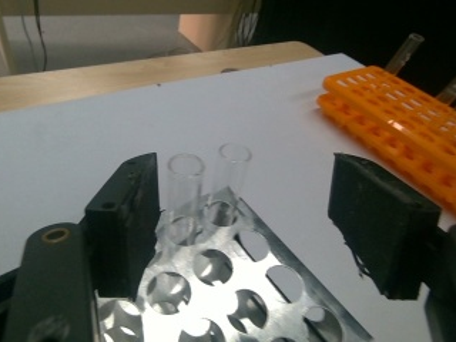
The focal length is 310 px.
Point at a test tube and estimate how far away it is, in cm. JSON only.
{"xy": [232, 160], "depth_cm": 14.0}
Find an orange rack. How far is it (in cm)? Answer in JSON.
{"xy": [449, 154], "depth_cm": 30.9}
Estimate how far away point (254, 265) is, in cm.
14.5
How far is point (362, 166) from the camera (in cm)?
8.9
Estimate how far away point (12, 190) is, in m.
0.235
